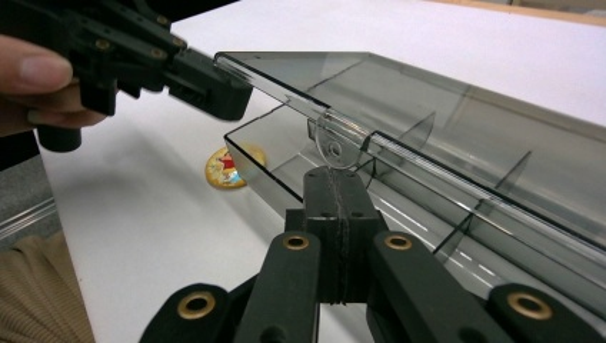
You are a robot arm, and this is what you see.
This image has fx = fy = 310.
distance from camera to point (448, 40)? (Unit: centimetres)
Around 34.2 centimetres.
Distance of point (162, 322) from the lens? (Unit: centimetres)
Around 5.0 centimetres.
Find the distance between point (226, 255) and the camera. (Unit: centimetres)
Around 17.3 centimetres.
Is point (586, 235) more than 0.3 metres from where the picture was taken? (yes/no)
No.
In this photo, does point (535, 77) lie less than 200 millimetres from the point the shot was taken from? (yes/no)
No.
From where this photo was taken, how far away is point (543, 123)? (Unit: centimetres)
Around 15.6 centimetres.
